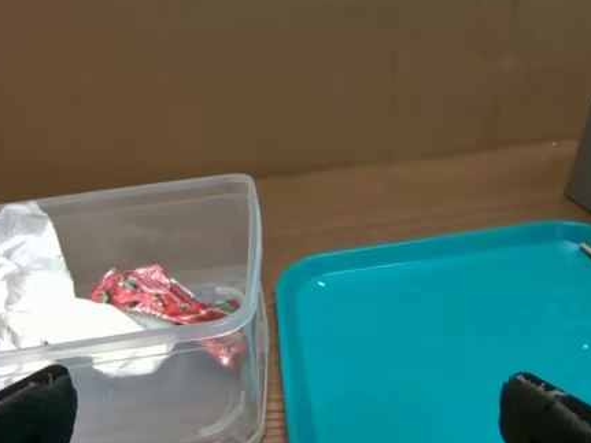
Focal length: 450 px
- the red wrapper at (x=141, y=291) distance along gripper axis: 9 inches
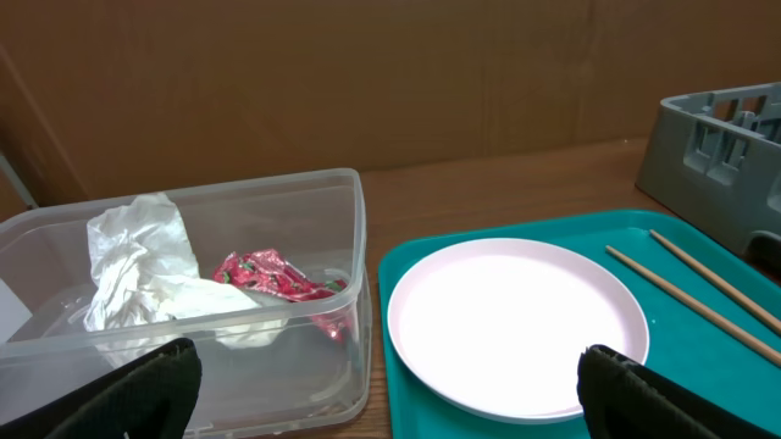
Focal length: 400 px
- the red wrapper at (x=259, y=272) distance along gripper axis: 9 inches
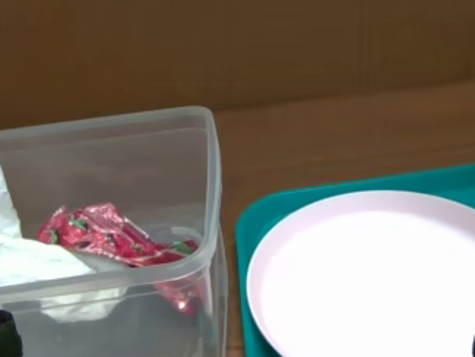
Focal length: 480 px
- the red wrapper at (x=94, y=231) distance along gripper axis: 9 inches
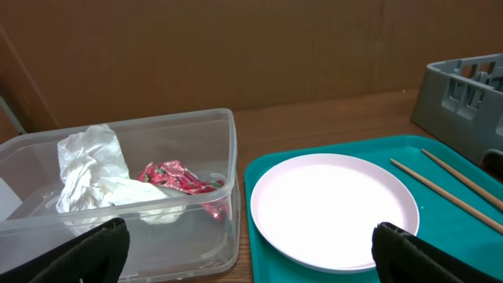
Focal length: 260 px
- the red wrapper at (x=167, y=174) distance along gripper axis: 9 inches
